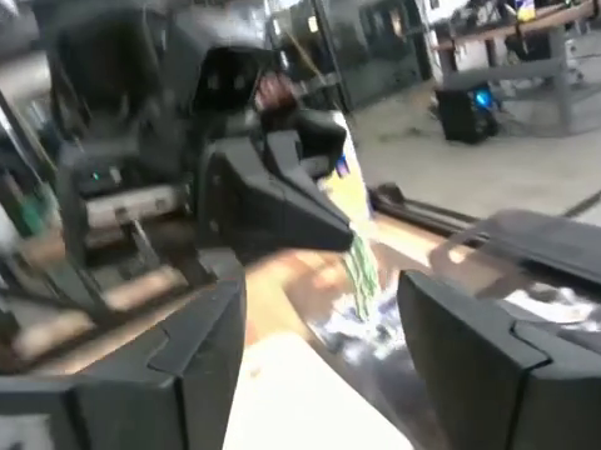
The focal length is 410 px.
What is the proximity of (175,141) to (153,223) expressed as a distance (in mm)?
44

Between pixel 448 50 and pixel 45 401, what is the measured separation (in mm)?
4501

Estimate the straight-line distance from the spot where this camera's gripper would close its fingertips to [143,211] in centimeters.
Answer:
11.8

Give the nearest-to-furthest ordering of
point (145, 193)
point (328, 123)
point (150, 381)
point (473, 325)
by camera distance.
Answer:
point (150, 381), point (473, 325), point (145, 193), point (328, 123)

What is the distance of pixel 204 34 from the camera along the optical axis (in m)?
0.20

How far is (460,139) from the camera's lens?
3792mm

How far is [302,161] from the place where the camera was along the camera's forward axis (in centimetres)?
25.4

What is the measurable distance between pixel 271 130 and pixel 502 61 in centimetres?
400.4

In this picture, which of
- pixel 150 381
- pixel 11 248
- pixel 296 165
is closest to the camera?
pixel 150 381

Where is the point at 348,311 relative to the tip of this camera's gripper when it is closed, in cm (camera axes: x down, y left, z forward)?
(8.2, -4.7, 36.4)

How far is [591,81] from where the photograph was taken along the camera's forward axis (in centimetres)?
332.9

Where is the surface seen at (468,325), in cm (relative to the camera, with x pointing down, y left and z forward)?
(1.9, -3.1, 7.6)

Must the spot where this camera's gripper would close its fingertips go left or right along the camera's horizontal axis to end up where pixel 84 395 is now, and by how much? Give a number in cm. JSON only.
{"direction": "left", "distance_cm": 2.7}

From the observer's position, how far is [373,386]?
1.028 ft

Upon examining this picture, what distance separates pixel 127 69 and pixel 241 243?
12.4 cm

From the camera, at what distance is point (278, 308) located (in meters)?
0.61

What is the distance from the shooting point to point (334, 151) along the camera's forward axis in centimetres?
28.2

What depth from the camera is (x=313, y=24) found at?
15.690 ft

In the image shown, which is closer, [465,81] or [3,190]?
[3,190]

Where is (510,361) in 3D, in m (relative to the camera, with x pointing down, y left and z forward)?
(0.021, -0.033, 0.064)

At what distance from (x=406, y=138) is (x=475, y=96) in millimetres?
1159

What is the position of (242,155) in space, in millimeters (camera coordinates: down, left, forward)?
(-34, 29, 201)

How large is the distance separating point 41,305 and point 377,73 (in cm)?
503.8

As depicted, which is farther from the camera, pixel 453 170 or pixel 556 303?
pixel 453 170

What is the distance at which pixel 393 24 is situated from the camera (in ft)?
16.28

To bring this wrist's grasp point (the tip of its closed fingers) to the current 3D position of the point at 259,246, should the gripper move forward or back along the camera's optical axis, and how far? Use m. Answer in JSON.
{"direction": "forward", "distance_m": 0.097}
